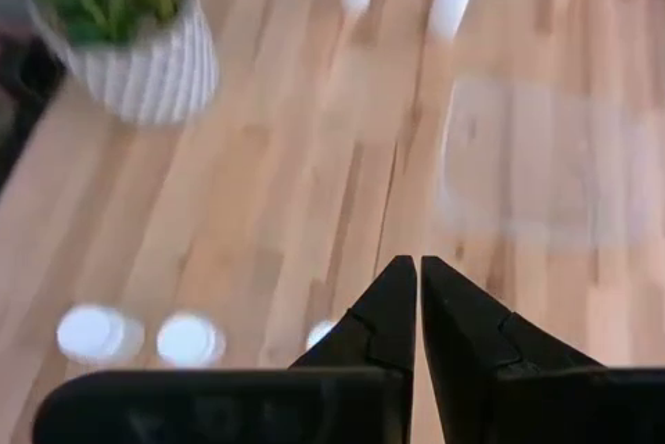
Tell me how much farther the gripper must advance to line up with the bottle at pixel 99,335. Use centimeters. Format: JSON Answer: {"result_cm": 17.6}
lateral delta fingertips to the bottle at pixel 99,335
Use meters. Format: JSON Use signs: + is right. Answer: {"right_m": -0.221}
